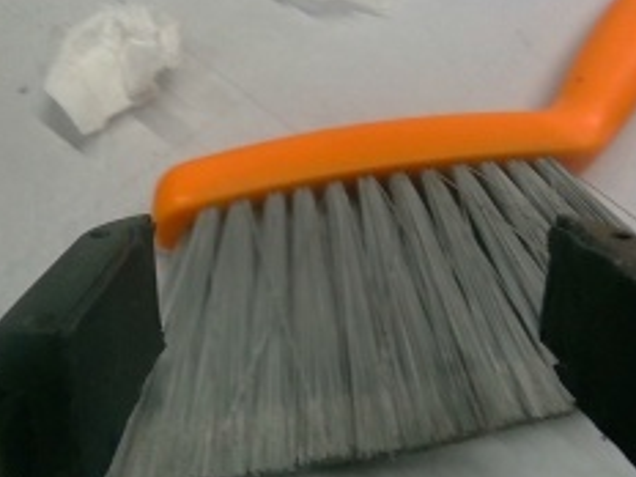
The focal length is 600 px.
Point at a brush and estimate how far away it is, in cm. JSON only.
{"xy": [352, 234], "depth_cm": 14.0}
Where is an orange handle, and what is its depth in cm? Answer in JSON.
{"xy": [566, 132], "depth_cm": 15.7}
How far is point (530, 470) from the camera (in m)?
0.127
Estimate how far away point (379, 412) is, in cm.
12.1
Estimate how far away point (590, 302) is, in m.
0.084
